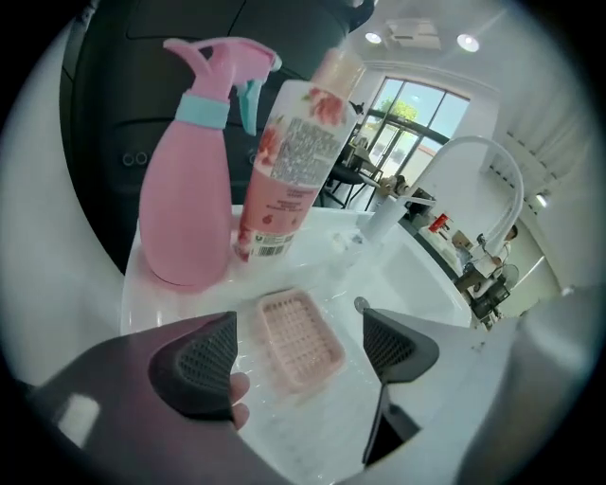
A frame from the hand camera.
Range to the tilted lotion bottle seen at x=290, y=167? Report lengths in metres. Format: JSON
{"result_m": 0.093}
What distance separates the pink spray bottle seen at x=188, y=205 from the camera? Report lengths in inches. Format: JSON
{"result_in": 3.0}
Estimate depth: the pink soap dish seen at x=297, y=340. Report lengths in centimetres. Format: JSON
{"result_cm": 16.2}
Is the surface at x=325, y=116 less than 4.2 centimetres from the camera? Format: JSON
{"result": false}
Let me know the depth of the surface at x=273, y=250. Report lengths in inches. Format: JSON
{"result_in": 6.4}
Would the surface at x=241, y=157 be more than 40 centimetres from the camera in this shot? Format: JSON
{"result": false}
